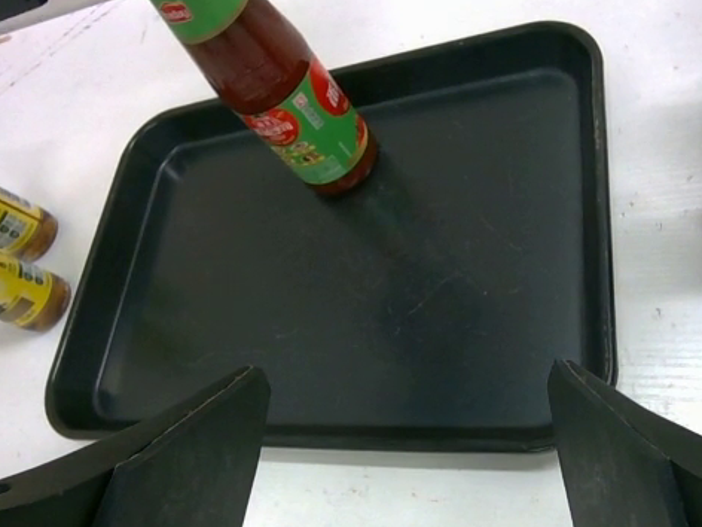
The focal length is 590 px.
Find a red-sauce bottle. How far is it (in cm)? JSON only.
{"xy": [256, 61], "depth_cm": 26.9}
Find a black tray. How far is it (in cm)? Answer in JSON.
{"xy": [405, 310], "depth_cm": 31.8}
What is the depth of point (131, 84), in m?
0.507
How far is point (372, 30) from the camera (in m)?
0.417
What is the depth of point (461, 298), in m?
0.308
